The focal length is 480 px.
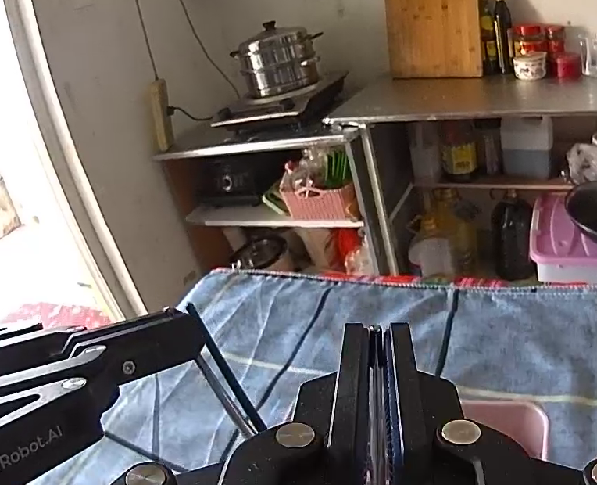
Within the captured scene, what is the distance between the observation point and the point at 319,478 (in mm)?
75

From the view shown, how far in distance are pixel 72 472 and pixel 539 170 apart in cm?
140.2

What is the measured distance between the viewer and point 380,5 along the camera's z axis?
143.8 cm

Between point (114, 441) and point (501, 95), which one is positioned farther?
point (501, 95)

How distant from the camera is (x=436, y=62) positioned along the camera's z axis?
1.379 meters

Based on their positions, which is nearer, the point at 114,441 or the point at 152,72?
the point at 114,441

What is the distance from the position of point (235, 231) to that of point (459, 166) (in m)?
0.848

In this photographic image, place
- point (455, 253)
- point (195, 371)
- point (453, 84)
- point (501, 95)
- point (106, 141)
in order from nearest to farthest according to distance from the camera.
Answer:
point (195, 371) → point (501, 95) → point (453, 84) → point (106, 141) → point (455, 253)

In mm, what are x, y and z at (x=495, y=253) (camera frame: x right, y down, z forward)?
(683, 41, 1577)

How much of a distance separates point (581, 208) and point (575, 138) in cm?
32.2

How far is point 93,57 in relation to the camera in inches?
51.57

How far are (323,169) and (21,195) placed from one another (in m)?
3.198

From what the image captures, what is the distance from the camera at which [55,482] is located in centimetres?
42.7

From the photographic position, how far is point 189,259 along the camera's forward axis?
1.746 m

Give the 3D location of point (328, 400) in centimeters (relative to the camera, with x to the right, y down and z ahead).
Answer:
(0.5, 3.2, 9.5)

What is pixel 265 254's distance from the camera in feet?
5.685

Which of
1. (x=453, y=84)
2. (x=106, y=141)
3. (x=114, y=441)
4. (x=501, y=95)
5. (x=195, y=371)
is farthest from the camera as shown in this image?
(x=106, y=141)

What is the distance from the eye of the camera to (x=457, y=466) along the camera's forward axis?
0.073 metres

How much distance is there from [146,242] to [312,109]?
28.14 inches

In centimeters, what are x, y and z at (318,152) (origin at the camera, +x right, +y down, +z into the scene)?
(5.6, -26.0, 139.0)

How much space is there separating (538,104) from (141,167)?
1206 millimetres

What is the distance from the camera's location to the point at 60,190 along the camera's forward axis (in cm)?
137.8
